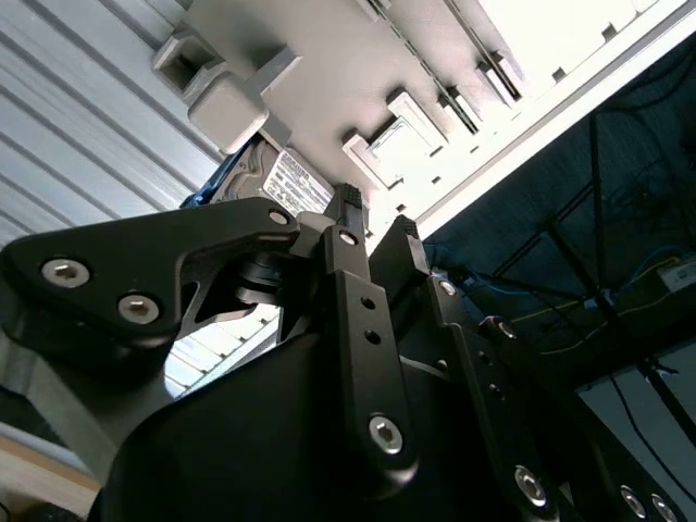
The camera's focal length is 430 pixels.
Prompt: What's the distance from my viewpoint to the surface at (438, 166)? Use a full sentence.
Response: Relative to the camera, the surface at (438, 166) sits at a depth of 359 millimetres.

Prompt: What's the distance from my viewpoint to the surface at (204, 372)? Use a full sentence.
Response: Relative to the camera, the surface at (204, 372) sits at a depth of 522 millimetres.

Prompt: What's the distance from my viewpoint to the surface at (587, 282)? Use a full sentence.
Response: Relative to the camera, the surface at (587, 282) sits at a depth of 1064 millimetres.

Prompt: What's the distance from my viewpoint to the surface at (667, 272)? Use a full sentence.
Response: Relative to the camera, the surface at (667, 272) sits at a depth of 1363 millimetres.

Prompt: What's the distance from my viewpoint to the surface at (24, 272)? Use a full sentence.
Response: Relative to the camera, the surface at (24, 272) sits at a depth of 64 millimetres.

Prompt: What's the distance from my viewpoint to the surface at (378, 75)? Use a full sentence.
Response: Relative to the camera, the surface at (378, 75) sits at a depth of 321 millimetres.

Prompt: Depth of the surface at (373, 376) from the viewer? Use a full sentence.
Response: Measured from the camera, the surface at (373, 376) is 74 millimetres away.

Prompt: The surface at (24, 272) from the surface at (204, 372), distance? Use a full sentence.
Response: A straight line from the surface at (24, 272) to the surface at (204, 372) would be 494 millimetres long.

